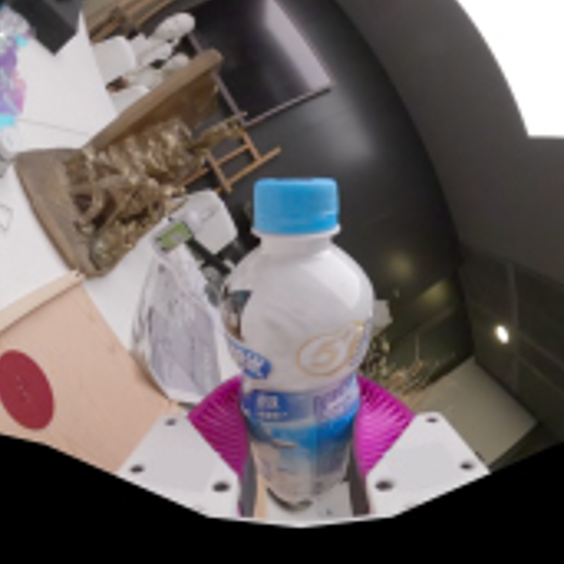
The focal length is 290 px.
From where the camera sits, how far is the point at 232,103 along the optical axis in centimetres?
200.2

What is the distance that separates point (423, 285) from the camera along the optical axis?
2918 mm

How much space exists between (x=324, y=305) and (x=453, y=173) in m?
2.85

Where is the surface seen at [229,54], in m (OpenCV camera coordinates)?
(-0.493, -1.912, 1.842)

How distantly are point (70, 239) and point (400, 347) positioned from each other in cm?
365.4

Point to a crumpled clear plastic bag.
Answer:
(183, 321)

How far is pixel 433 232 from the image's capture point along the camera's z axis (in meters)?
2.72

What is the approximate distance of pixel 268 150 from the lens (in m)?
2.27

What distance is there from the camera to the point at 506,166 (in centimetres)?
149.6

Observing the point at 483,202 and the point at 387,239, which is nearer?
the point at 483,202

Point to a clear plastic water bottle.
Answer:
(301,328)

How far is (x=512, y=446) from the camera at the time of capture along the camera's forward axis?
2.27 meters

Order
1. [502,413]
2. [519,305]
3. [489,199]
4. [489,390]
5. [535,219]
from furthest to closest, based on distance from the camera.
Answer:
1. [489,390]
2. [502,413]
3. [519,305]
4. [489,199]
5. [535,219]

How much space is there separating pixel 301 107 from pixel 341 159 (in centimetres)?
60.0

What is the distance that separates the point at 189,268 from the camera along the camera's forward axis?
906 millimetres

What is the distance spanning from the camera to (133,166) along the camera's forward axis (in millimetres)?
476

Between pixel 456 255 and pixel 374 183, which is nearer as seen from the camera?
pixel 374 183

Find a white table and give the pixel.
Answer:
(18, 252)

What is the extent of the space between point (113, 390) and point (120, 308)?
0.578 ft

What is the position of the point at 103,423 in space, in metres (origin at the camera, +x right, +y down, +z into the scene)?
(-0.240, 0.192, 0.291)
